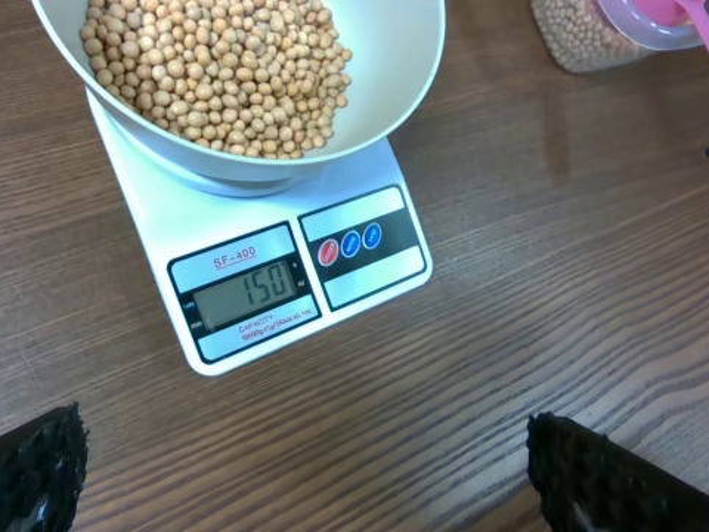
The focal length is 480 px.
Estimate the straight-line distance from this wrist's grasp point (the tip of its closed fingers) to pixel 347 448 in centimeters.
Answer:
18.8

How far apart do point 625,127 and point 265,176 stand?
1.103 ft

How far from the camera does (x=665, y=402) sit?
0.365 metres

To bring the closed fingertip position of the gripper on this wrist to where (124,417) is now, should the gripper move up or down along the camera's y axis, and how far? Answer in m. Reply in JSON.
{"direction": "down", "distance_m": 0.041}

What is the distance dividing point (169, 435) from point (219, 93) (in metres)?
0.169

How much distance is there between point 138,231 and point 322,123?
11.3 centimetres

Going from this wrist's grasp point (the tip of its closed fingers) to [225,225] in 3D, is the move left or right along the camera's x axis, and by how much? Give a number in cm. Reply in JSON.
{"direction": "left", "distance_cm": 5.9}

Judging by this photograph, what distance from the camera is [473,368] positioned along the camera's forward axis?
0.309 m

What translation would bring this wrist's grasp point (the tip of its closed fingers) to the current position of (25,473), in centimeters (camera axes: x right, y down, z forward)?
(-4.5, 0.0, -2.2)

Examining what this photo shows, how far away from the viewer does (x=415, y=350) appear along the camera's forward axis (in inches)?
11.66

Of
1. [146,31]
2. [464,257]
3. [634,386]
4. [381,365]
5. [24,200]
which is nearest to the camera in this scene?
[146,31]

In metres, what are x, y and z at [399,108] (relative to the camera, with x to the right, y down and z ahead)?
(0.019, -0.068, 0.209)

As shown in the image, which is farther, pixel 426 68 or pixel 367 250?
pixel 367 250

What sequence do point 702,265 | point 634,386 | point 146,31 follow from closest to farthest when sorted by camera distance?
point 146,31 → point 634,386 → point 702,265

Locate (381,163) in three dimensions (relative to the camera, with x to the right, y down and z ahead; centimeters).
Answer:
(1.5, -6.0, 28.5)

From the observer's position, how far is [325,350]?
274 millimetres

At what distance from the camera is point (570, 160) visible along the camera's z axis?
0.373 metres

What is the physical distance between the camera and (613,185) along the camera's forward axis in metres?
0.386

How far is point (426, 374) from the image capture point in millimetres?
296

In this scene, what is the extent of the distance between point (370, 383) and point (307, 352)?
4.2 cm

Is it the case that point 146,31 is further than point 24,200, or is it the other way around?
point 24,200

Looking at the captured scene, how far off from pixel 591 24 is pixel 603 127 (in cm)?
8.6

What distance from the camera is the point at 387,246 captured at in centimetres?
28.2

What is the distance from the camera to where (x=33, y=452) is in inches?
2.94

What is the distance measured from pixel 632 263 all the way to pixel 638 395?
97 millimetres

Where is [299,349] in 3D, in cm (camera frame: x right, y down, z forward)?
(-3.2, 4.7, 26.9)
